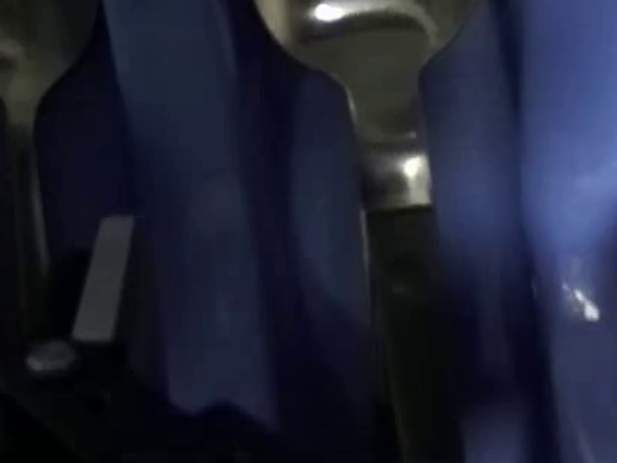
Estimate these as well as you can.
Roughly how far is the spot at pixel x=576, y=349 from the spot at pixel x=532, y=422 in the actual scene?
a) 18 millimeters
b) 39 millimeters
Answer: a) 18 millimeters
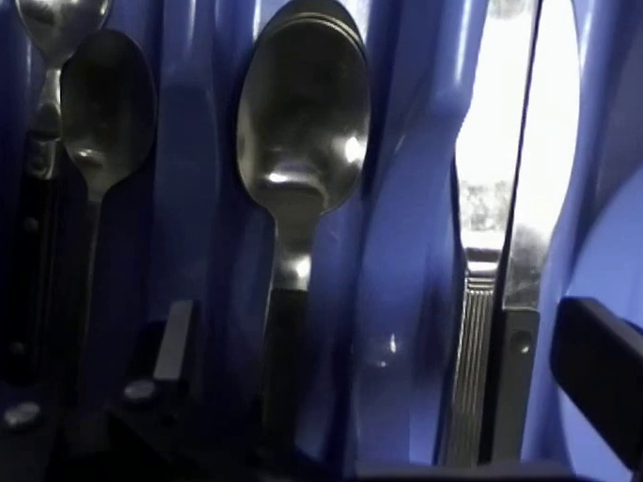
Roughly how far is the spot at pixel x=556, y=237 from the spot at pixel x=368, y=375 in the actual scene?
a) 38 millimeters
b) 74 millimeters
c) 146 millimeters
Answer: b) 74 millimeters
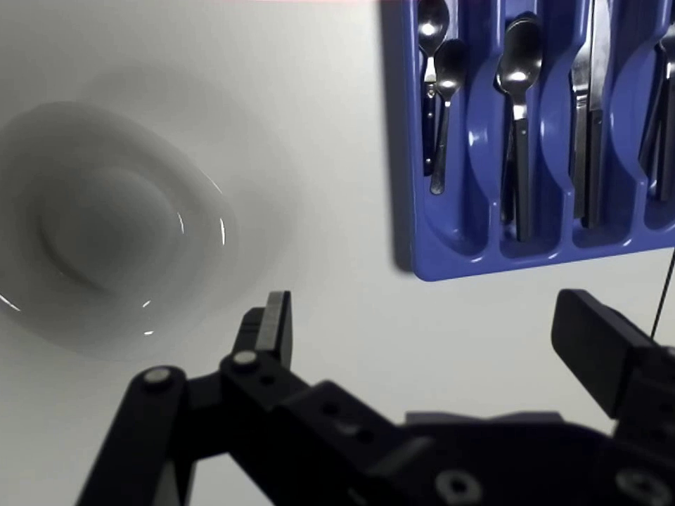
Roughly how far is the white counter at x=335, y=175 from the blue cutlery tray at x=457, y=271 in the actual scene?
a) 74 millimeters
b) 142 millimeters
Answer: b) 142 millimeters
